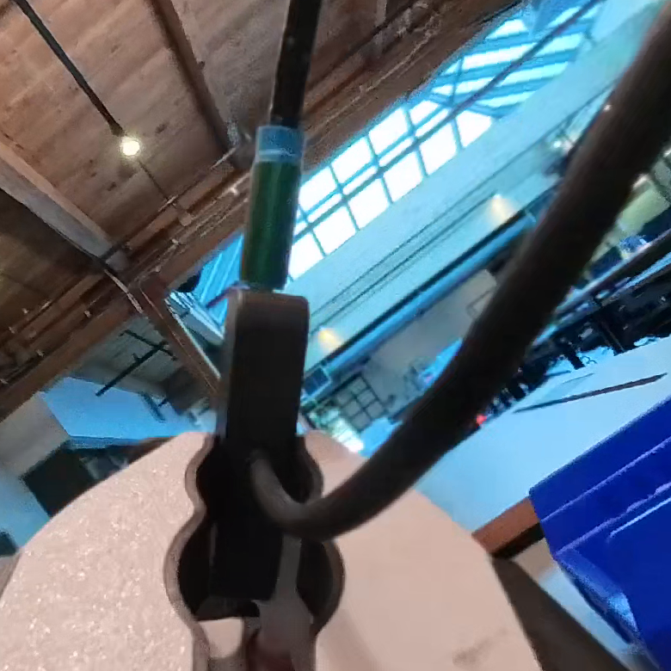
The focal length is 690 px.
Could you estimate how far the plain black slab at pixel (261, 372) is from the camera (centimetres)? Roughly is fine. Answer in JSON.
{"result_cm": 12}

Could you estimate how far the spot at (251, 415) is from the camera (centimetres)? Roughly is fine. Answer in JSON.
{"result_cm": 12}

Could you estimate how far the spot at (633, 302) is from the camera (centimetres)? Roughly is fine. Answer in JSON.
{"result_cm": 404}

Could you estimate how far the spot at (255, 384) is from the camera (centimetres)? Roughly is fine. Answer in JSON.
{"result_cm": 12}

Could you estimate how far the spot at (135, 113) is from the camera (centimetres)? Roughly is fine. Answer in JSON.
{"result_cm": 464}

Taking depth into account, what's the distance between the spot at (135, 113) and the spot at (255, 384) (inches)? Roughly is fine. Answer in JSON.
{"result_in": 192}

